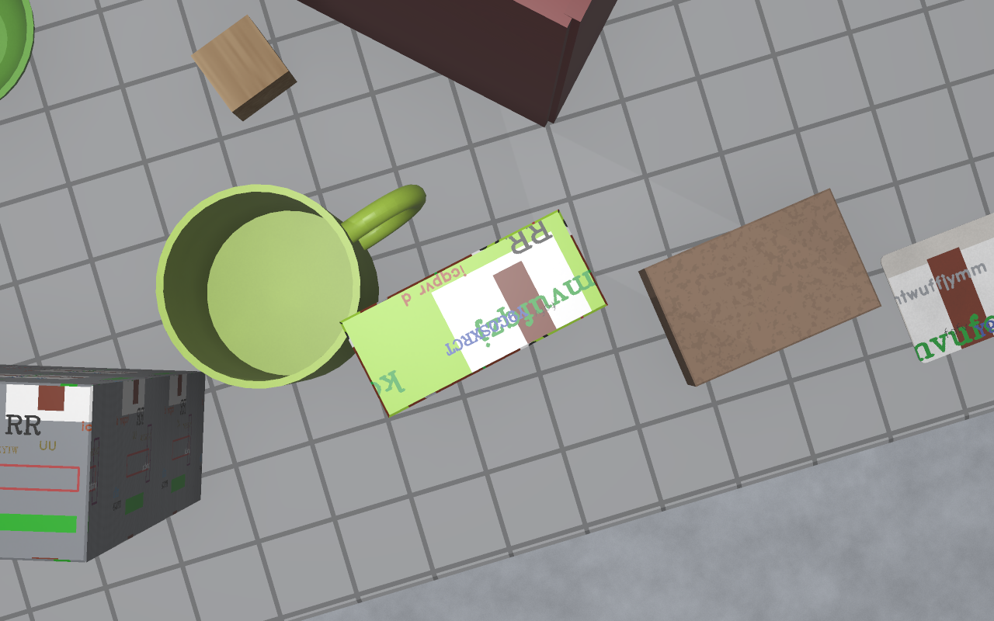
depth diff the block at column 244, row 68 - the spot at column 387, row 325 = 0.163 m.
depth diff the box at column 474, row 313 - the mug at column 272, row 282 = -0.189 m.
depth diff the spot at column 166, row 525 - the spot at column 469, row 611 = -0.881 m.
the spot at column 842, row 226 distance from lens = 0.718 m.
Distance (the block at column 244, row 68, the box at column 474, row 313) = 0.223 m.
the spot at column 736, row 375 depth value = 0.751 m.
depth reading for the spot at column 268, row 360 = 0.747 m.
